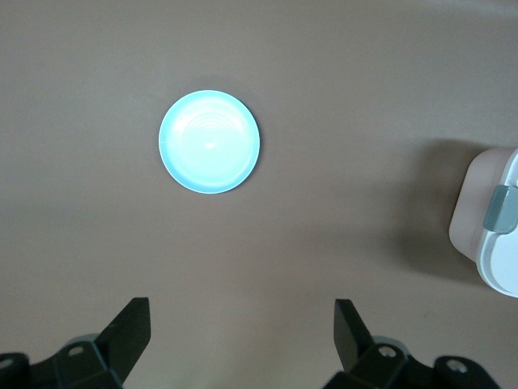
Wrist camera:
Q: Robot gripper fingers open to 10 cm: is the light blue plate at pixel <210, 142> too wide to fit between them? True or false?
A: True
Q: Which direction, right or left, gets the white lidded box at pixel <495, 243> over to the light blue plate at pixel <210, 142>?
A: left
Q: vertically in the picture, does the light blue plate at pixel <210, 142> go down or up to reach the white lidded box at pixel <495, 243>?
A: down
